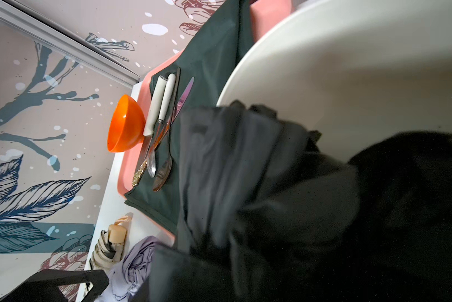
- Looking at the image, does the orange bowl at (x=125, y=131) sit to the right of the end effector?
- nope
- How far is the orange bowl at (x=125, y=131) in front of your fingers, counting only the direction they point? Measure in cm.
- I'd say 27.1 centimeters.
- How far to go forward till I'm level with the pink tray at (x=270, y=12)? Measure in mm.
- The pink tray at (x=270, y=12) is 181 millimeters ahead.
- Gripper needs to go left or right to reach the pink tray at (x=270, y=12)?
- The answer is right.
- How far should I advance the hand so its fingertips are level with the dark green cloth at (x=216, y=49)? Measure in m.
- Looks like 0.213 meters.
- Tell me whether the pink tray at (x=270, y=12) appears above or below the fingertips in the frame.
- The pink tray at (x=270, y=12) appears above the fingertips in the frame.
